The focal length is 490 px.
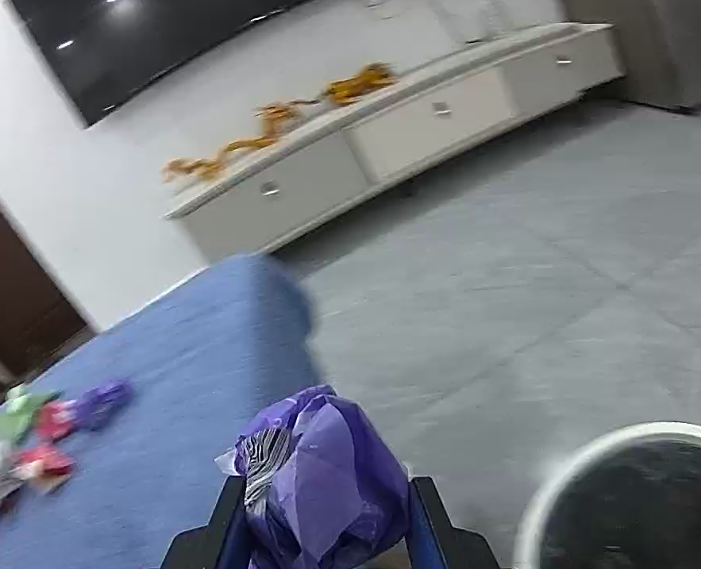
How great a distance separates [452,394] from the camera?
908mm

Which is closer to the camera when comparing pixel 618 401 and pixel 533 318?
pixel 618 401

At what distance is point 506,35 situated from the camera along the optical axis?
177.6 centimetres

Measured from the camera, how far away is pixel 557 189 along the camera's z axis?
142.2 centimetres

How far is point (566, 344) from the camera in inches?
34.93

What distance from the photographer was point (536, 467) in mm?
694

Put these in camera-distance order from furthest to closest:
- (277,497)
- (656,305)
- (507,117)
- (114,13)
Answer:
(507,117) → (114,13) → (656,305) → (277,497)

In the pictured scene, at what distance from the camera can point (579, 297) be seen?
97.8cm

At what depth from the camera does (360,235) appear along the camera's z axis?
67.49 inches

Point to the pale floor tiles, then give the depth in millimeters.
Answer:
(615, 292), 941 millimeters

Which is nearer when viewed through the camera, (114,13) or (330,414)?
(330,414)

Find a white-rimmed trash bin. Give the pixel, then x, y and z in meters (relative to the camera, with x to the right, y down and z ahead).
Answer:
(659, 534), at (0.344, 0.253, 0.401)

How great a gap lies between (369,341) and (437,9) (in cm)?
140.0

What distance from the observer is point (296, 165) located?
5.083 ft

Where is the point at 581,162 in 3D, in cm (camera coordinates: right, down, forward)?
(78.4, -44.4, 150.9)

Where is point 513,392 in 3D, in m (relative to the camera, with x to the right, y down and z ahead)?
(0.301, 0.190, 0.846)

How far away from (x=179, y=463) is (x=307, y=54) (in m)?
1.680

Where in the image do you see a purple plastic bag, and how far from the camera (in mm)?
(317,514), 92 mm

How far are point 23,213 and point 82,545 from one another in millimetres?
1780

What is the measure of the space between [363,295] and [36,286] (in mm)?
1958
